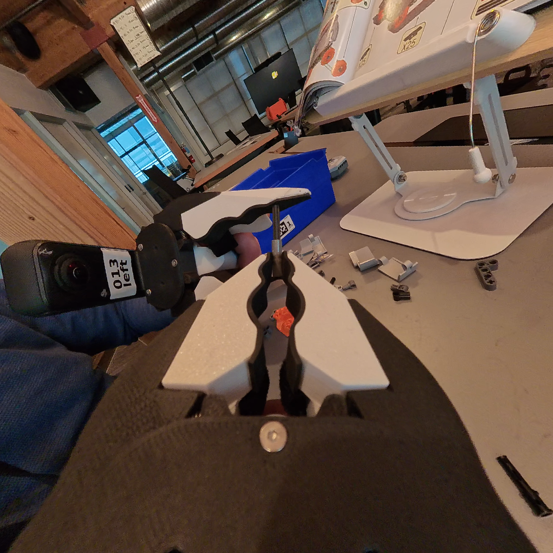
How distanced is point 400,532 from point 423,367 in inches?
1.64

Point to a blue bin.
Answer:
(299, 185)

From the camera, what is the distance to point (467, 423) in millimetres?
151

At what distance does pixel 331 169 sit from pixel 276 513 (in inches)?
23.50

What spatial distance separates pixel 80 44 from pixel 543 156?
5550 mm

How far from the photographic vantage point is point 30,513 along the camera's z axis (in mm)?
184

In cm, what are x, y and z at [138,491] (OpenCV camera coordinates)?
(-2.5, 3.9, 4.2)

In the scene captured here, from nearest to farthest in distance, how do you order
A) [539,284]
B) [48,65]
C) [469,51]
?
[469,51] → [539,284] → [48,65]

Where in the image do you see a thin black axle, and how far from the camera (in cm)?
(275, 221), 15.2 cm

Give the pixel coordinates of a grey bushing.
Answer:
(276, 247)

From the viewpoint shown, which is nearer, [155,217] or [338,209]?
[155,217]

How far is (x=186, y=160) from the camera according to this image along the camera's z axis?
4.574 meters

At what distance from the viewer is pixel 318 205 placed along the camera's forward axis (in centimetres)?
45.5

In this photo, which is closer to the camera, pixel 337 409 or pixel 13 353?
pixel 337 409

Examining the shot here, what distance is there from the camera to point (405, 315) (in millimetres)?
225

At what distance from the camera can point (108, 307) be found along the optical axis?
1.196 feet

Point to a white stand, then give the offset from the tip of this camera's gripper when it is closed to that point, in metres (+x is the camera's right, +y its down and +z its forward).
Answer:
(448,215), offset (0.214, -0.061, 0.136)

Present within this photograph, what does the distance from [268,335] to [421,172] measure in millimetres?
372

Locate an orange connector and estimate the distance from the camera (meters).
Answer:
(282, 322), 0.293 meters

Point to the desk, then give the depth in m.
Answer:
(448, 344), 0.189 m

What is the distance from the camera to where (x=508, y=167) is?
9.70 inches

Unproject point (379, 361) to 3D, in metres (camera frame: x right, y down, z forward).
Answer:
(0.031, 0.026, 0.070)

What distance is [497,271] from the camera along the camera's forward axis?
213 mm
